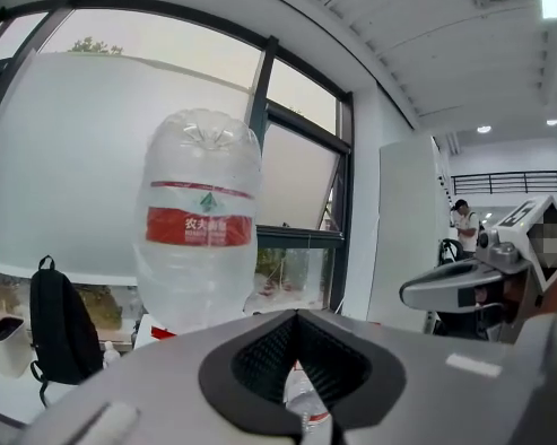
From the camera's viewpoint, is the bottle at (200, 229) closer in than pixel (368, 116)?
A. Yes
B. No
A. Yes
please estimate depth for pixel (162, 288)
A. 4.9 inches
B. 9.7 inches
B. 9.7 inches
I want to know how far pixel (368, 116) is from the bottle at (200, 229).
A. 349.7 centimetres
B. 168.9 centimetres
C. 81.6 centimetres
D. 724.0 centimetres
B. 168.9 centimetres
